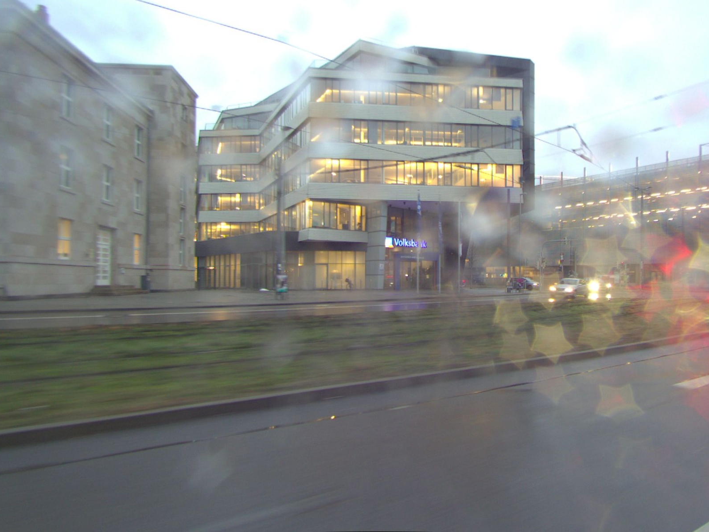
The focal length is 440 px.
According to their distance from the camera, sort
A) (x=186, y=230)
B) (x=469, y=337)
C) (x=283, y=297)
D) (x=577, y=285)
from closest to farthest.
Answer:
(x=469, y=337) < (x=283, y=297) < (x=577, y=285) < (x=186, y=230)

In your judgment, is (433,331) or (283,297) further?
(283,297)

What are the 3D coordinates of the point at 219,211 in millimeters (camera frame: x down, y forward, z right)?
(-6872, 58771, -17730)

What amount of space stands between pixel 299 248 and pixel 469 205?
18671 mm

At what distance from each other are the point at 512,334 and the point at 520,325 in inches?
78.4

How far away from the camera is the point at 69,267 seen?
23.5 m

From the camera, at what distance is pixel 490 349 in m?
7.71

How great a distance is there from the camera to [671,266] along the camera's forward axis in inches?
2585

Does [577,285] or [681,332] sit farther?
[577,285]

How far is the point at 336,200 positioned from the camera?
4281 cm

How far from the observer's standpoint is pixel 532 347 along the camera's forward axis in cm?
795

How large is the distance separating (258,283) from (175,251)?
495 inches

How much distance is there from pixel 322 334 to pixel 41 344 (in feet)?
17.7

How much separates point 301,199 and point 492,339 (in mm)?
35725

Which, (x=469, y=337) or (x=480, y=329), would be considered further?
(x=480, y=329)

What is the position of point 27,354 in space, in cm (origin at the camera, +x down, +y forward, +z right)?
(139, 746, -532)

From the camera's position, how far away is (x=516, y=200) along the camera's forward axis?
42.2 meters

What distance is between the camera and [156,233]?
31718mm

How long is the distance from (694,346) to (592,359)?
3094 mm

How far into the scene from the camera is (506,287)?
37931mm

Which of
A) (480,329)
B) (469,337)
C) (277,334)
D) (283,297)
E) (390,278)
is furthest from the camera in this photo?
(390,278)

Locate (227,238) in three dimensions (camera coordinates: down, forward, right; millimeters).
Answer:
(-2943, 49893, -14198)

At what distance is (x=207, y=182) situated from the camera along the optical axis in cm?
5916
